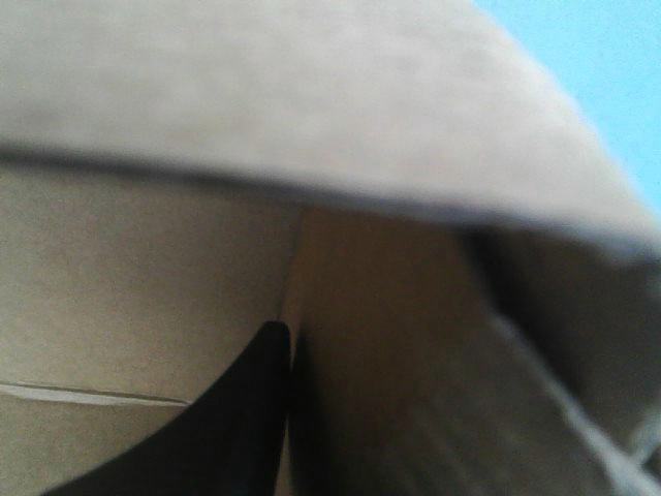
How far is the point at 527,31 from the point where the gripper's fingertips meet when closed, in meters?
0.148

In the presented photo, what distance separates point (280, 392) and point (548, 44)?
16.7 cm

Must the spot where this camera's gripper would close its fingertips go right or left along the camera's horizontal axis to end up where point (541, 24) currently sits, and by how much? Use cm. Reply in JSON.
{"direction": "right", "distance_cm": 7.9}

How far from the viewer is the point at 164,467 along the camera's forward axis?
6.4 centimetres

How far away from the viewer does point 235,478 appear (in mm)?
63

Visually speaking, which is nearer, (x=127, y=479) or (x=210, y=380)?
(x=127, y=479)

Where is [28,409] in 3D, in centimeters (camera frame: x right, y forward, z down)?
(-11.3, 19.4, 7.0)

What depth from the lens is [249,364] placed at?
96 millimetres

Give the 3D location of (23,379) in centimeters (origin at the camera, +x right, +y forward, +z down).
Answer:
(-11.7, 19.6, 5.9)

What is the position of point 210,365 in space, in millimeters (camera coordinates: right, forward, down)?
(-47, 202, 56)

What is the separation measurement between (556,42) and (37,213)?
20.3cm

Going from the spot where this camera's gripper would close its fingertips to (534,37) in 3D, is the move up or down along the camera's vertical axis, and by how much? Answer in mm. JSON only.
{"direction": "up", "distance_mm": 103}

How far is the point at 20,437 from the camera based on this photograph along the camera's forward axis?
19.2cm

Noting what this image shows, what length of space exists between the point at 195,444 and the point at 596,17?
20.4 cm

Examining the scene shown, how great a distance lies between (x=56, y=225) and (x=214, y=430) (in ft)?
0.468

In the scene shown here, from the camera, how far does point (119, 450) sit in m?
0.199

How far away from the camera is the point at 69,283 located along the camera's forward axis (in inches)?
7.49

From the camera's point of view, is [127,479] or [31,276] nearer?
[127,479]

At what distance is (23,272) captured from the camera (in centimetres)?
19.1

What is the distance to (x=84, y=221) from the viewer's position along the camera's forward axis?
18.6cm

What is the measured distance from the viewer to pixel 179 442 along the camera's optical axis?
0.071 metres

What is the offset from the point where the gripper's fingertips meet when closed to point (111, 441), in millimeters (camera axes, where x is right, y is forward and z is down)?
(-85, 75, 51)

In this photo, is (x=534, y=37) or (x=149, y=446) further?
(x=534, y=37)

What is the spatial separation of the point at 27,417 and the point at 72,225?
0.075m

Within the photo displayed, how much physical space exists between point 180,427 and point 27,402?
0.509ft
